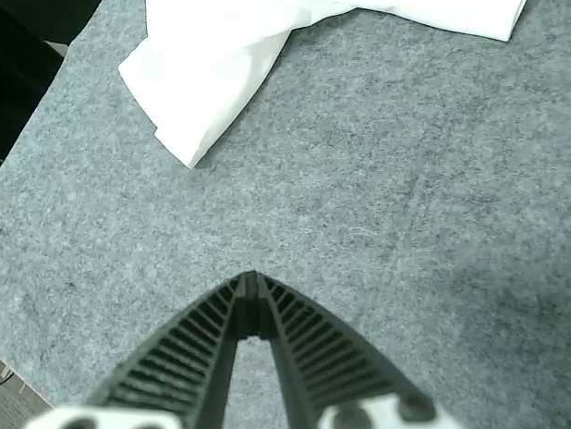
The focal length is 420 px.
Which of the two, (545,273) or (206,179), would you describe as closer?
(545,273)

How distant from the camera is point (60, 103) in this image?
0.409m

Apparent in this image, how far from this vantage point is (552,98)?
253 millimetres

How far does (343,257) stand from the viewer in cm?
26.4

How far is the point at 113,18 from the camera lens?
42.5 centimetres

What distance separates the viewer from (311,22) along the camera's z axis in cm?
31.1

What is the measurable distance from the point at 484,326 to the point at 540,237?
5.8cm

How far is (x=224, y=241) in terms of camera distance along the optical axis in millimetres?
297

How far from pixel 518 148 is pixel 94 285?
1.015 feet

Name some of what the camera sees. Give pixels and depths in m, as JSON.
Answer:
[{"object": "white shirt", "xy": [238, 55], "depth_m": 0.305}]

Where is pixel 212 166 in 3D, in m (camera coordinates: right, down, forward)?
(-0.057, -0.037, 0.322)

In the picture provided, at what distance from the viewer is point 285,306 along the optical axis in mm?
121

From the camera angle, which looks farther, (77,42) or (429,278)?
(77,42)

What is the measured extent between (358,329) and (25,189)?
32.7 cm

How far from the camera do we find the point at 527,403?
0.684 ft

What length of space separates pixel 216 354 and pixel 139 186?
269mm

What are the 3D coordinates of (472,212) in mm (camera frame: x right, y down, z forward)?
(110, -1, 247)

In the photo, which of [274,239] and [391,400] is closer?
[391,400]
